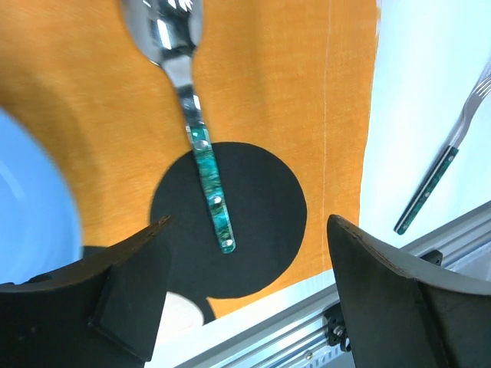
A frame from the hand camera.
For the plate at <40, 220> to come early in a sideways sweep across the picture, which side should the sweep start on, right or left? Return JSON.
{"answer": "left"}
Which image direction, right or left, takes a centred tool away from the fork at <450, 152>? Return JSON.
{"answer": "left"}
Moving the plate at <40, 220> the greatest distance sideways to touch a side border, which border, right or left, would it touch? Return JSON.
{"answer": "right"}
